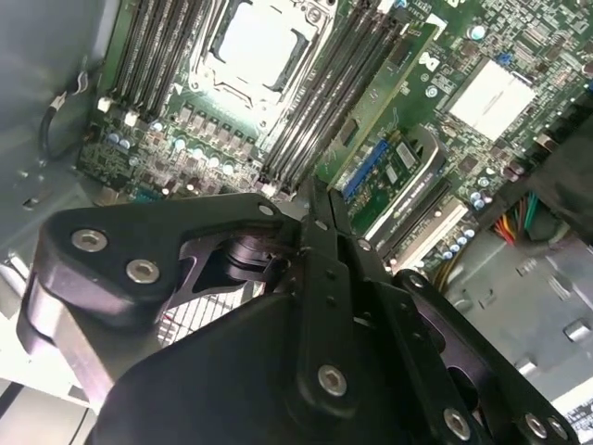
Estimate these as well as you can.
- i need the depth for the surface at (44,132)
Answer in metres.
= 0.228
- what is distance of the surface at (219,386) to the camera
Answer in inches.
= 2.5
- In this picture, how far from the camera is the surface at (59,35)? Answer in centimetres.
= 20.0
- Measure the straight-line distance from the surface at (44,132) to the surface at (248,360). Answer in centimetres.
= 23.2
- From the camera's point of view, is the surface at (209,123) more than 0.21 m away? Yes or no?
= Yes
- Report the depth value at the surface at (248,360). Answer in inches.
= 2.8
